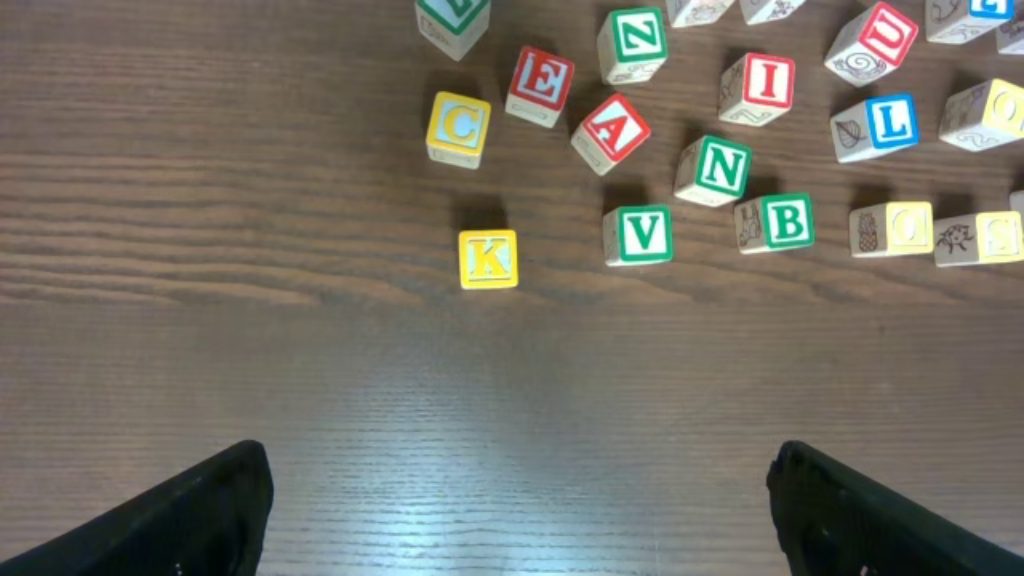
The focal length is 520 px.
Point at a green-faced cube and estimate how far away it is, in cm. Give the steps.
Pixel: (716, 160)
Edges: (705, 203), (721, 140)
Apparent size = sqrt((721 - 705)^2 + (203 - 140)^2) = 65 px
Actual size: about 3.6 cm
Depth = focal length * actual size / apparent size = 520 * 3.6 / 65 = 28.8 cm
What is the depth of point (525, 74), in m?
0.279
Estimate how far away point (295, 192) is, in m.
0.294
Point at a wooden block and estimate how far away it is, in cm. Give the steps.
Pixel: (759, 79)
Edges: (720, 85), (793, 94)
Apparent size = sqrt((793 - 720)^2 + (94 - 85)^2) = 74 px
Actual size: about 4.1 cm
Depth = focal length * actual size / apparent size = 520 * 4.1 / 74 = 28.8 cm
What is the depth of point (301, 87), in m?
0.296
